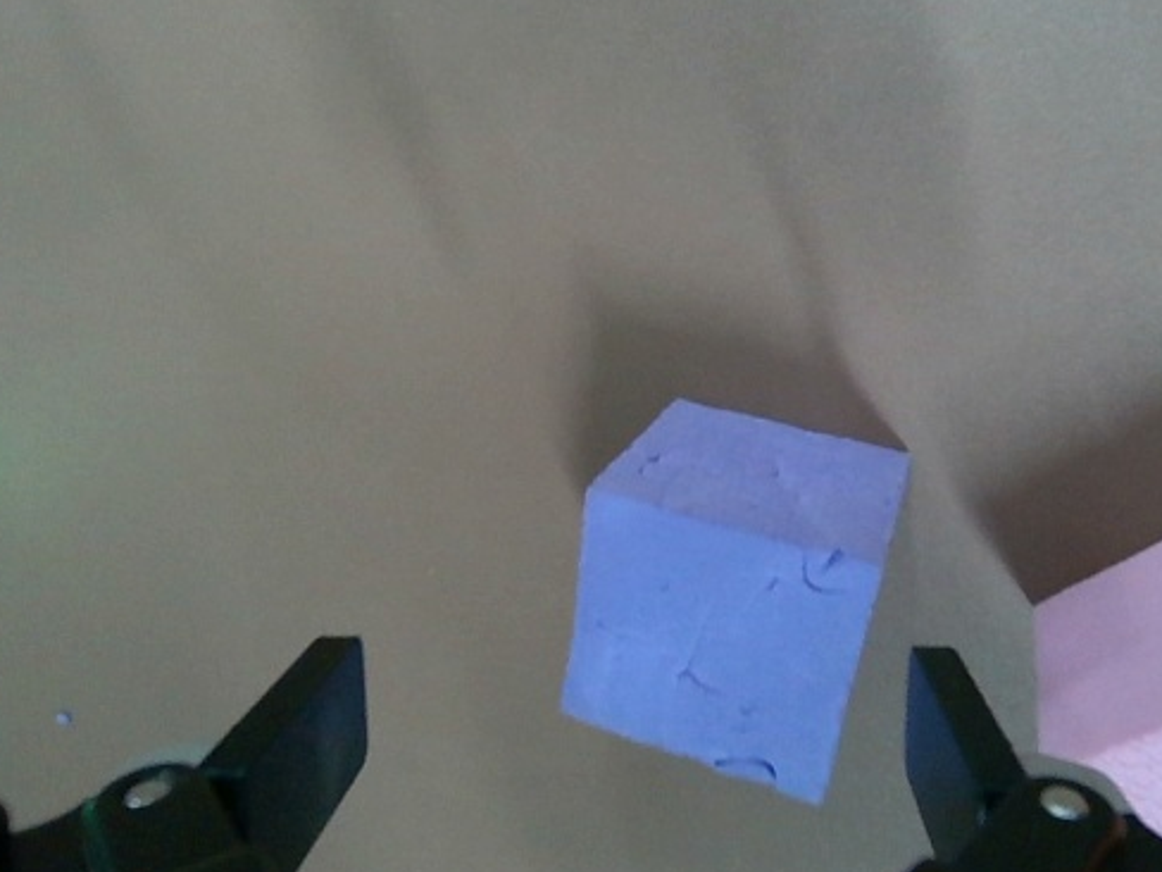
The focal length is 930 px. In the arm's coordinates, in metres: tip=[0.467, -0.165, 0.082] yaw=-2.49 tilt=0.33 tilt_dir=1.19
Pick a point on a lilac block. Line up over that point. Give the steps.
Lilac block: pixel (739, 530)
Going straight down, the gripper lands at: (685, 608)
Error right in the image ≈ 0.011 m
Error up in the image ≈ 0.019 m
Image right, in the arm's axes = (cos(yaw), sin(yaw)) = (cos(-2.49), sin(-2.49)) = (-0.795, -0.606)
Image up, in the arm's axes = (-sin(yaw), cos(yaw)) = (0.606, -0.795)
Move = error right × image right + error up × image up = 0.011 × (-0.795, -0.606) + 0.019 × (0.606, -0.795) = (0.003, -0.022) m
New position = tip + move = (0.467, -0.165) + (0.003, -0.022) = (0.470, -0.187) m
Distance to move = √(0.003² + (-0.022)²) = 0.022 m
Lined up already (within 0.02 m)? 0.022 ≥ 0.02, so no
